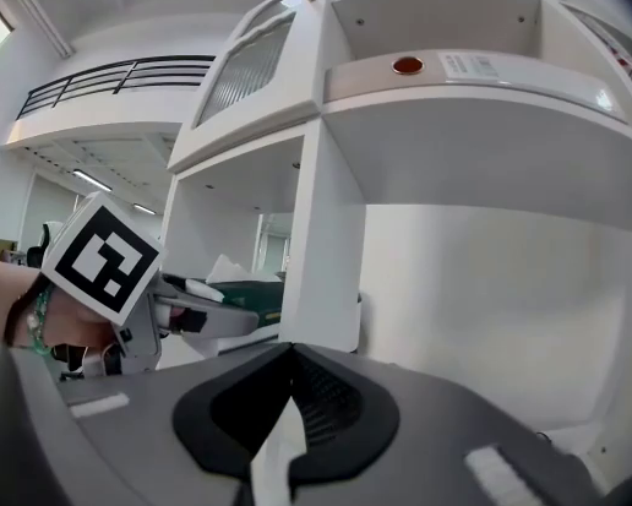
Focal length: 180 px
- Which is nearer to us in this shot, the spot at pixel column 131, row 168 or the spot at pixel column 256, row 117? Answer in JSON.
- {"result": "spot at pixel column 256, row 117"}
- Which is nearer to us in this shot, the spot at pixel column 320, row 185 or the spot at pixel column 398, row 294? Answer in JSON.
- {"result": "spot at pixel column 320, row 185"}
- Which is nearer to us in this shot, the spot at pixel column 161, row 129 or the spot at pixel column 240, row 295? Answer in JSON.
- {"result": "spot at pixel column 240, row 295"}
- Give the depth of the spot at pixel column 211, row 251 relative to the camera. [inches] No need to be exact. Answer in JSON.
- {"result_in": 13}
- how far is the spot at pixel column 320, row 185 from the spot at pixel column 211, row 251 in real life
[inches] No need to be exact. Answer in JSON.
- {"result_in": 11}
